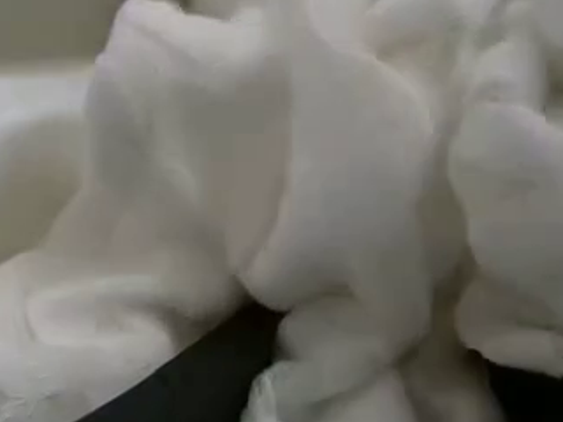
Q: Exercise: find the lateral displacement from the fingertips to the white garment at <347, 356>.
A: 0.7cm to the left
